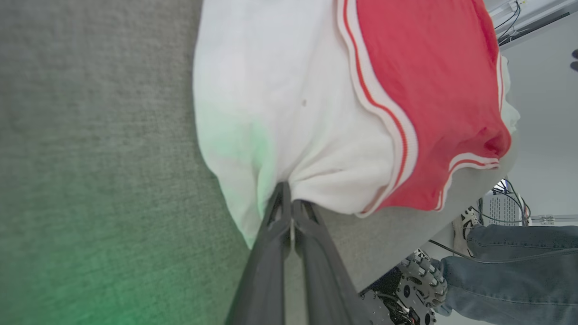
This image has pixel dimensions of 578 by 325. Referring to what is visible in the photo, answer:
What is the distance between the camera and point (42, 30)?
6.3 cm

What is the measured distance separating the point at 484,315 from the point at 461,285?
0.07 metres

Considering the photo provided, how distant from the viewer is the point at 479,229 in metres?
0.85

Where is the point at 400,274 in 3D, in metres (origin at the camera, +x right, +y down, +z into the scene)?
(0.223, 0.224, 0.466)

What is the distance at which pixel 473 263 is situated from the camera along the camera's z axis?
0.57 meters

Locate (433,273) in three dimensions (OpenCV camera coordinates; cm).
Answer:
(29.9, 23.1, 47.8)

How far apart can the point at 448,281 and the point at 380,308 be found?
26.4 centimetres

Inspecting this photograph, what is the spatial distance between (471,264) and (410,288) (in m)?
0.24

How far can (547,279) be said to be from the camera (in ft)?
1.50

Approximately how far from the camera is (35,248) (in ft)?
0.20

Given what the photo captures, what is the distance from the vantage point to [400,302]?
454 millimetres

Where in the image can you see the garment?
[298, 94]

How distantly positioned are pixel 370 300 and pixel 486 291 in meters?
0.31

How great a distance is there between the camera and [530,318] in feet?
1.49

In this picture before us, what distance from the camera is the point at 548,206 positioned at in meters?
1.08
